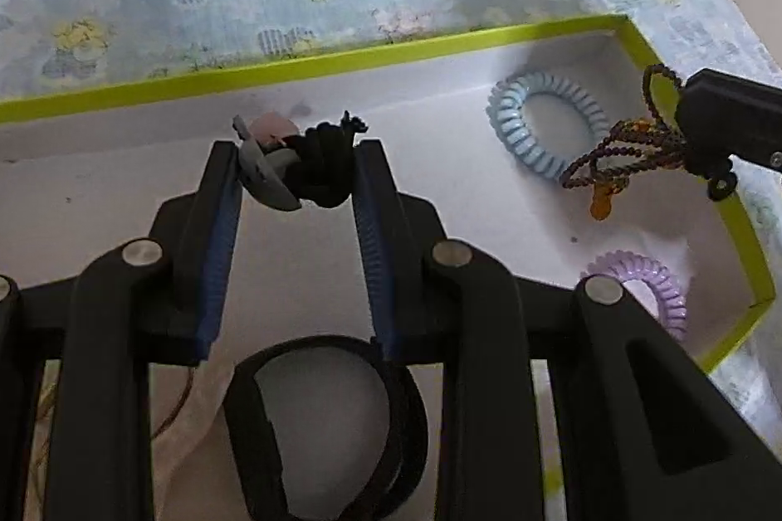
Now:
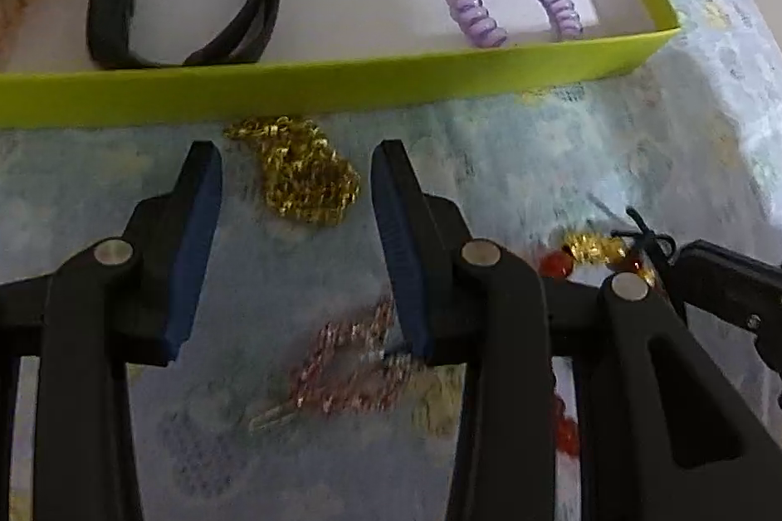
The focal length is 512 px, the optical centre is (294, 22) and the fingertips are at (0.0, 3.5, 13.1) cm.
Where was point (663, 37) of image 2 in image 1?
[762, 309]
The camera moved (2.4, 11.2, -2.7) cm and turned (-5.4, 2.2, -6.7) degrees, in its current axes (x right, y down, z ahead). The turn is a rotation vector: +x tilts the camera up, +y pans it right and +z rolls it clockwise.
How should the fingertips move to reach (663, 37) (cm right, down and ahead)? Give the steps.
Match in image 1: (762, 309)
Lens distortion: too large to triangulate
Depth ≈ 15.0 cm
Right of the camera ≈ 13.4 cm
Down from the camera ≈ 0.5 cm
Offset = (right, down, depth) − fingertips = (13.4, 0.5, 15.0) − (0.0, 3.5, 13.1) = (13.4, -3.0, 1.9) cm
Is that point where the fingertips would close? no
